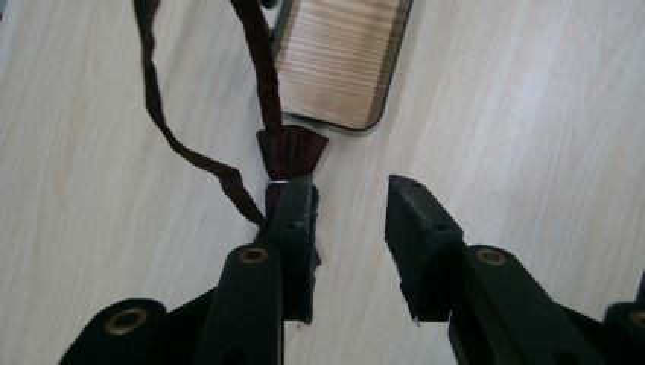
From the viewpoint, the surface at (x=6, y=107) is farther than the tray at (x=339, y=58) by approximately 1.7 inches.
The surface at (x=189, y=248) appears at a camera distance of 11.3 inches.
As far as I can tell, the surface at (x=362, y=259) is 10.7 inches from the camera.
Relative to the camera, the surface at (x=259, y=111) sits at a depth of 11.2 inches.
Along the camera's viewing axis, the surface at (x=95, y=271) is 11.7 inches out.
Along the camera's viewing axis, the surface at (x=318, y=137) is 10.6 inches out.
The vector from the tray at (x=339, y=58) to the surface at (x=318, y=137) has a length of 2.6 inches.
The picture puts the surface at (x=184, y=123) at a depth of 11.5 inches.
